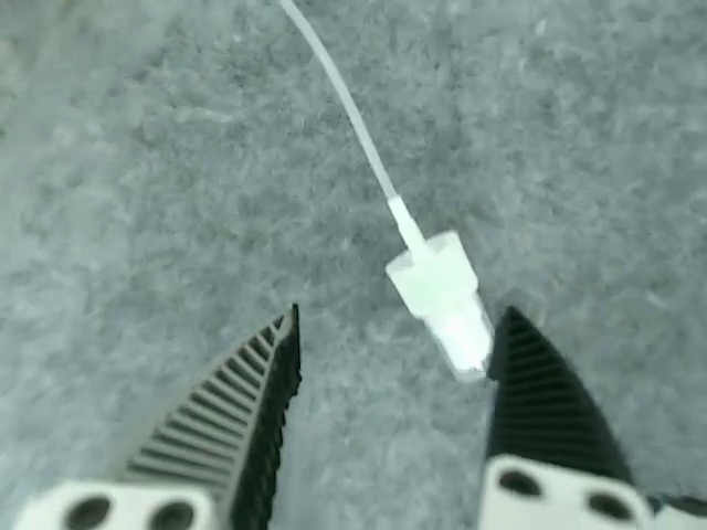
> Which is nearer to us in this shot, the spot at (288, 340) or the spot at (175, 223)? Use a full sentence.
Of the spot at (288, 340) and the spot at (175, 223), the shallower in depth is the spot at (288, 340).
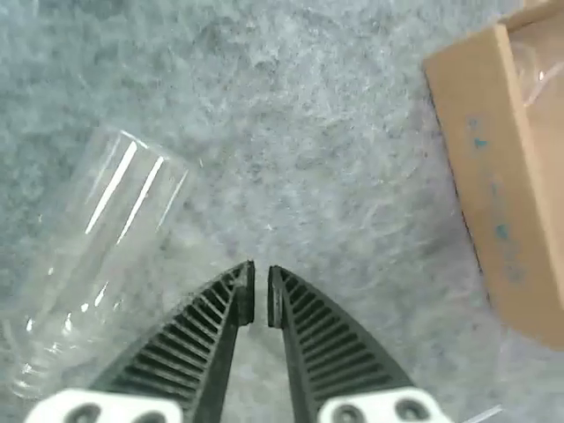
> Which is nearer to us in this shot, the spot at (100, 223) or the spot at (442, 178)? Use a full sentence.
Of the spot at (100, 223) and the spot at (442, 178), the shallower in depth is the spot at (100, 223).
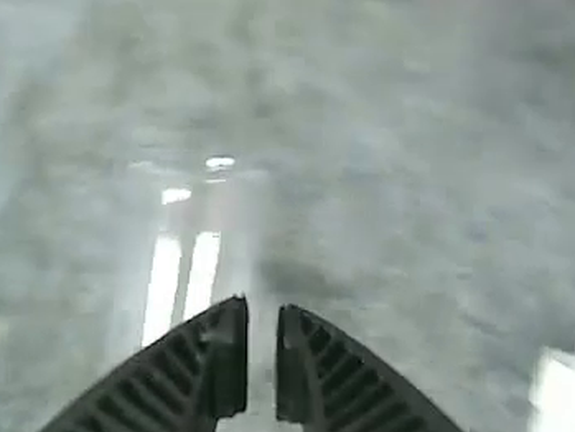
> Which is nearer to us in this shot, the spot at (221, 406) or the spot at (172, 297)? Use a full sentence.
Of the spot at (221, 406) and the spot at (172, 297), the shallower in depth is the spot at (221, 406).
